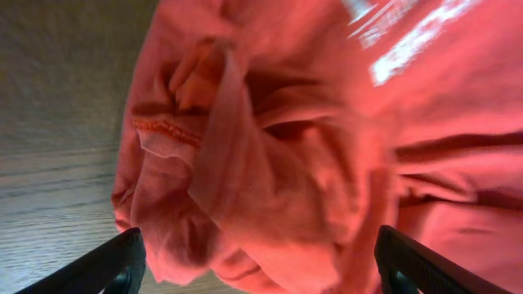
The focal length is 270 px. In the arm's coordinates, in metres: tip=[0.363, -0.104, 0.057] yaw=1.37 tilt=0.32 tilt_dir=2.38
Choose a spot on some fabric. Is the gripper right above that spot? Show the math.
Fabric: at (320, 129)
Spot straight below the gripper: (255, 227)
Error right in the picture ≈ 0.033 m
Error up in the picture ≈ 0.036 m
Picture right, in the arm's axes = (cos(yaw), sin(yaw)) = (cos(1.37), sin(1.37)) = (0.199, 0.980)
Picture up, in the arm's axes = (-sin(yaw), cos(yaw)) = (-0.980, 0.199)
Move = error right × picture right + error up × picture up = 0.033 × (0.199, 0.980) + 0.036 × (-0.980, 0.199) = (-0.029, 0.040) m
Goal = tip + move = (0.363, -0.104) + (-0.029, 0.040) = (0.334, -0.064) m
Distance to move = √((-0.029)² + 0.040²) = 0.049 m
Lined up (within 0.02 m)? 0.049 ≥ 0.02, so no
